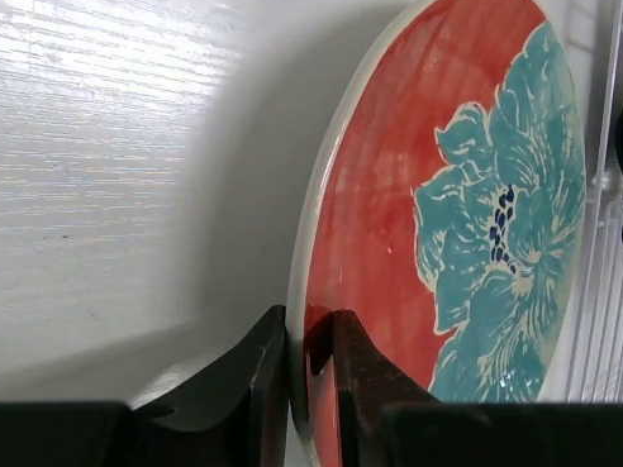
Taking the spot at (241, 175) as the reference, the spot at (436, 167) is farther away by 3.5 cm.
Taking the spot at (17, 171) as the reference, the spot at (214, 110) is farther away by 2.8 cm.
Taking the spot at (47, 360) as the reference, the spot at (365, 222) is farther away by 3.8 cm.
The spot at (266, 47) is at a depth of 13.6 cm.
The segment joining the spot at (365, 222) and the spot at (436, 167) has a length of 4.2 cm.
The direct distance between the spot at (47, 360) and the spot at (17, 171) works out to 4.1 cm.
